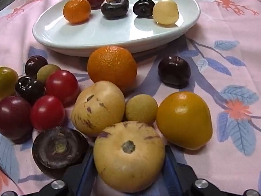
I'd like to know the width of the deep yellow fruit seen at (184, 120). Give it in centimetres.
~3.7 centimetres.
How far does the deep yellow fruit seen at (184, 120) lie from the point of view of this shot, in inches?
~4.2 inches.
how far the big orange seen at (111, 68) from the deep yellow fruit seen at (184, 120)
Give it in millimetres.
~72 millimetres.
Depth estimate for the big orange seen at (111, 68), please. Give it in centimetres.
~14.1 centimetres.
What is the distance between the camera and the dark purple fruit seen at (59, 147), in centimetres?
~11.5 centimetres.
